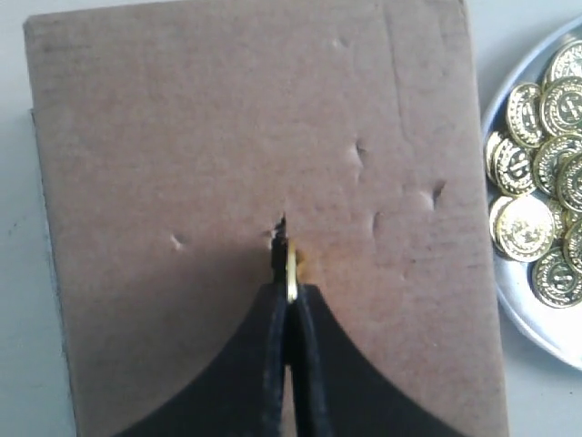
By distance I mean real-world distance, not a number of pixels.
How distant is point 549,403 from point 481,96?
0.177 metres

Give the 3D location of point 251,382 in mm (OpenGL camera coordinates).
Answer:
(-6, -29, -72)

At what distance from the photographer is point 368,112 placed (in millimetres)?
137

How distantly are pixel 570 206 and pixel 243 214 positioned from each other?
0.198 m

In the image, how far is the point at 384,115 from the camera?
13.8 centimetres

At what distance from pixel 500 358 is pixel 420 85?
0.295 ft

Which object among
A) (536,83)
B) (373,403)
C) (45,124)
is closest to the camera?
(373,403)

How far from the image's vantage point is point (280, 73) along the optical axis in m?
0.135

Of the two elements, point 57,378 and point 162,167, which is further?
point 57,378

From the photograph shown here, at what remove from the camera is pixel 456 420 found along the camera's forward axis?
0.143 meters

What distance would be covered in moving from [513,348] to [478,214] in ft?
0.502

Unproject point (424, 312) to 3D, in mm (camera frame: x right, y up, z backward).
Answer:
(42, -36, -141)

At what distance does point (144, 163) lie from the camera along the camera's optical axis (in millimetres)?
135

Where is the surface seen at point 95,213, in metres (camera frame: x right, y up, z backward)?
(-0.058, -0.004, -0.134)

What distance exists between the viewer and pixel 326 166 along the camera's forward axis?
137mm

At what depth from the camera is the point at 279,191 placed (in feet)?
0.449

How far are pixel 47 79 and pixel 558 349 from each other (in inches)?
10.56

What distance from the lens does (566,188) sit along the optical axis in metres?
0.243

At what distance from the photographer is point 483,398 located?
0.143 metres

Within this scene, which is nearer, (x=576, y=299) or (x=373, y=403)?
(x=373, y=403)

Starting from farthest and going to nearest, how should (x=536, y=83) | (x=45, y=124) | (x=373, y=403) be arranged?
(x=536, y=83), (x=45, y=124), (x=373, y=403)

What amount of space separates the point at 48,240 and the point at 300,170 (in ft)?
0.555
